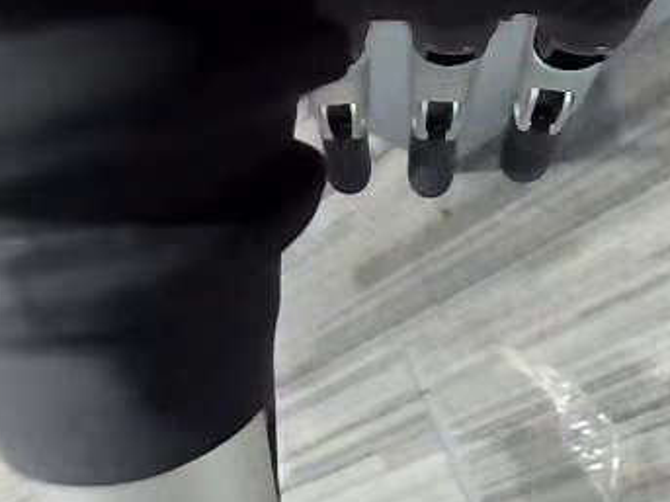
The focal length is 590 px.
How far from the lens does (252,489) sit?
86mm

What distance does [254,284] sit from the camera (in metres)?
0.070

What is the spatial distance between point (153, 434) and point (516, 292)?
1.794ft

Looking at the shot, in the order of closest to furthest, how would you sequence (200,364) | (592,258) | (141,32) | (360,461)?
(141,32), (200,364), (592,258), (360,461)

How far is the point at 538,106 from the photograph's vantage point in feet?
0.482

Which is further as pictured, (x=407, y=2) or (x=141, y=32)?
(x=407, y=2)

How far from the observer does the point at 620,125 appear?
52.2cm

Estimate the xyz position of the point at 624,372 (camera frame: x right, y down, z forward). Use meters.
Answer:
(0.267, 0.113, 0.515)

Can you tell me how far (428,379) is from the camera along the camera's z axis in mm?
637

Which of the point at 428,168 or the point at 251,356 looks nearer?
the point at 251,356

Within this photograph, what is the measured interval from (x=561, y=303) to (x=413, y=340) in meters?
0.173

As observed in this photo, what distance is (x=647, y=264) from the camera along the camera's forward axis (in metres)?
0.504

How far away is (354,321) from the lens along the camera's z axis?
2.281 feet

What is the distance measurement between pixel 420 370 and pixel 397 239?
14.8cm

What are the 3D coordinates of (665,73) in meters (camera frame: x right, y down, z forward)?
(0.302, -0.164, 0.499)

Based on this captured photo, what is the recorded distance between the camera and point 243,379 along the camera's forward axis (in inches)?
3.02

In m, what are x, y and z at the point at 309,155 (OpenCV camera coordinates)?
(-0.003, -0.011, 0.071)

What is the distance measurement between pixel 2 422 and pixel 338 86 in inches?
3.35

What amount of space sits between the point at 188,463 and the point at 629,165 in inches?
21.18

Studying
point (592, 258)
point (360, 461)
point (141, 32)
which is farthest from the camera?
point (360, 461)

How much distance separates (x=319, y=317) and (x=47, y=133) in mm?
684

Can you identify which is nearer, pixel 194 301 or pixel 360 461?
pixel 194 301

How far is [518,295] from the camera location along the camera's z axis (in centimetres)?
57.7
